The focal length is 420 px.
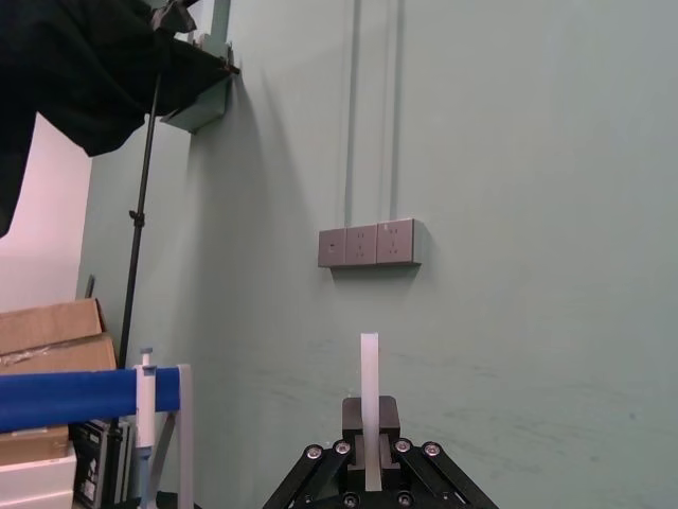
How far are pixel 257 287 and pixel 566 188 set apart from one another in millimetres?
815

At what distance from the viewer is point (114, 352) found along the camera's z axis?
168.4 centimetres

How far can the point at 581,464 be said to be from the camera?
60.7 cm

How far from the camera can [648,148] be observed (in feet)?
1.964

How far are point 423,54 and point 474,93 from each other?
0.171 m

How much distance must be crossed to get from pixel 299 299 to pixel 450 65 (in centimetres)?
63.4

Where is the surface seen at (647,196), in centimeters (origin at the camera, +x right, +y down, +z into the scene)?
(43.6, -9.2, 59.2)

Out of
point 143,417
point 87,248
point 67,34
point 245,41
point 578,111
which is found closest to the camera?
point 143,417

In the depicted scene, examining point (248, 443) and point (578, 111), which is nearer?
point (578, 111)

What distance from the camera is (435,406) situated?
77.3cm

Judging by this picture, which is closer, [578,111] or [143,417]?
[143,417]

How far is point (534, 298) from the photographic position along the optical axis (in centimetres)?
67.9

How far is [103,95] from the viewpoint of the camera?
3.741 ft

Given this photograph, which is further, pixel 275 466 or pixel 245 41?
pixel 245 41

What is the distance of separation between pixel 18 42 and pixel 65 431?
128.7cm

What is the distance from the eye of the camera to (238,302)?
48.86 inches

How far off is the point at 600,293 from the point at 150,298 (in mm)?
1552

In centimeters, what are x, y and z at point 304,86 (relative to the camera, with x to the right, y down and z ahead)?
(-10.7, -48.3, 114.9)

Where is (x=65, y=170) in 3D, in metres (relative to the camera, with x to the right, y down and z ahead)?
(-1.582, -0.518, 2.352)

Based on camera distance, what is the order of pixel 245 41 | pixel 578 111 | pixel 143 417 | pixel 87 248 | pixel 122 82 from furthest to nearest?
1. pixel 87 248
2. pixel 245 41
3. pixel 122 82
4. pixel 578 111
5. pixel 143 417

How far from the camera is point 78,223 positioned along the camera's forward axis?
2.394 metres

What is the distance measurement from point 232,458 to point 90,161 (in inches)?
81.92

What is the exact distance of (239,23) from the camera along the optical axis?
1439mm
